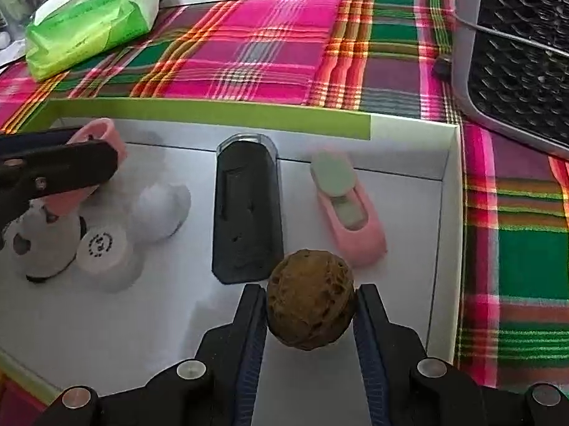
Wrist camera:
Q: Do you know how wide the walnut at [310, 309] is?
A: 2.6cm
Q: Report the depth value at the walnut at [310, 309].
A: 10.4cm
